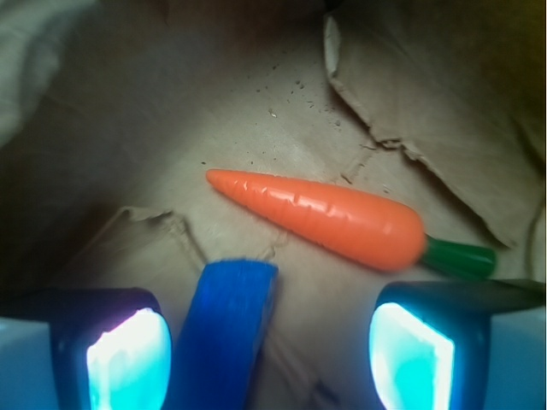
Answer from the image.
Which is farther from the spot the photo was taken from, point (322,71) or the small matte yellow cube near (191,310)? No small matte yellow cube visible.
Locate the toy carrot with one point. (329,219)
